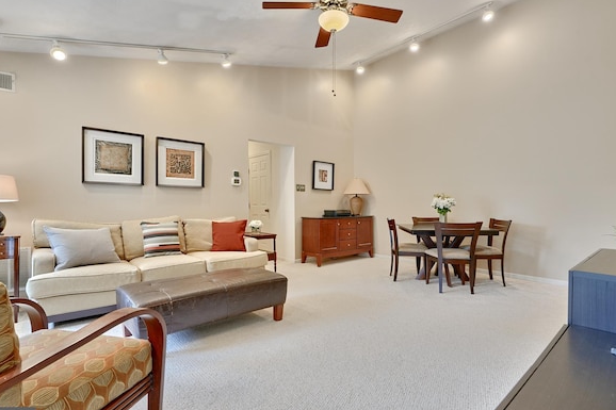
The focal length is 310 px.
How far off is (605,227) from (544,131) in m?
1.40

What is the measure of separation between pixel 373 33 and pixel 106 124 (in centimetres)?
388

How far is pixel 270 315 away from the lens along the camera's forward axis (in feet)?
9.53

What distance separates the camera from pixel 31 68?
3.28 meters

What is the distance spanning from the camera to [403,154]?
5.70m

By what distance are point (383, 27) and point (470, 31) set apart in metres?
1.54

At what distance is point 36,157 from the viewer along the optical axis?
10.8ft

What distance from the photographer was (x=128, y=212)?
12.8 ft

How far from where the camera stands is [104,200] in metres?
3.72

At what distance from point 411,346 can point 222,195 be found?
3423mm

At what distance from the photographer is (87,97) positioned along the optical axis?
11.8ft

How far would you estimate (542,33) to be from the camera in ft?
13.9

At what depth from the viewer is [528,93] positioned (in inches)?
172

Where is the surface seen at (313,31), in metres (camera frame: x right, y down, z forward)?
(0.08, -2.30, 4.08)

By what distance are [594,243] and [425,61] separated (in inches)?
144

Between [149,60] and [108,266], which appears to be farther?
[149,60]

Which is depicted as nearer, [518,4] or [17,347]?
[17,347]

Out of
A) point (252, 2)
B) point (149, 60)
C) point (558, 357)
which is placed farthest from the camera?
point (149, 60)

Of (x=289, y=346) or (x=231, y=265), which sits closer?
(x=289, y=346)

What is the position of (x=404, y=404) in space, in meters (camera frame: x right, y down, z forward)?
(0.51, 1.06, 1.65)

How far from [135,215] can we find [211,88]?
2136 mm

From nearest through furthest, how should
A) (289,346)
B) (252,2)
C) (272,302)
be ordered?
(289,346) < (272,302) < (252,2)

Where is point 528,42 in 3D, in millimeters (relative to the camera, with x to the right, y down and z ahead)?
(3068, -2276, 4351)
